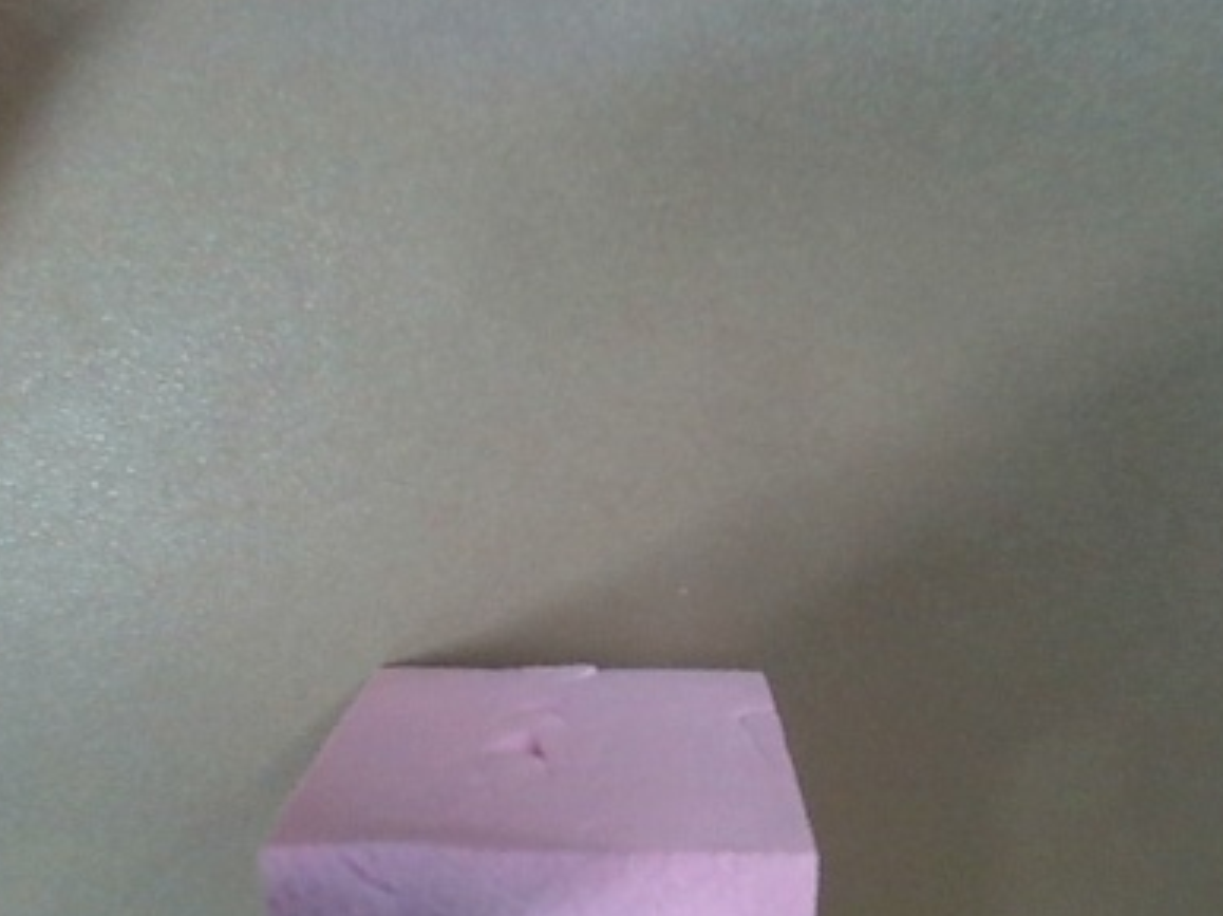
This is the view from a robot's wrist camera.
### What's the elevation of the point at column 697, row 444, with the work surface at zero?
0 mm.

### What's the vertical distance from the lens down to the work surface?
180 mm.

